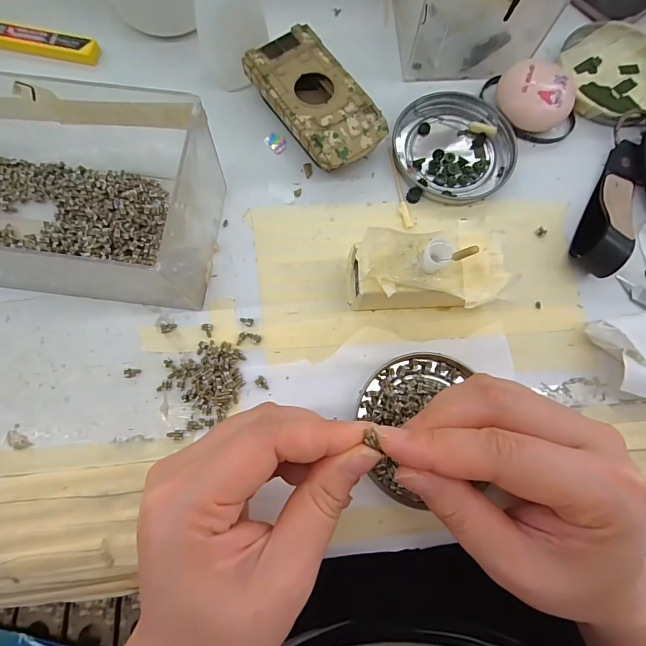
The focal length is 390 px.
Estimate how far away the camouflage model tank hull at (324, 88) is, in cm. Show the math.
Edge pixels: (271, 40), (365, 157)
Physical size ≈ 9.6 cm
Size in pixels = √((365 - 271)² + (157 - 40)²) = 150 px
Depth = focal length · physical size / size in pixels = 390 · 9.6 / 150 = 25.0 cm
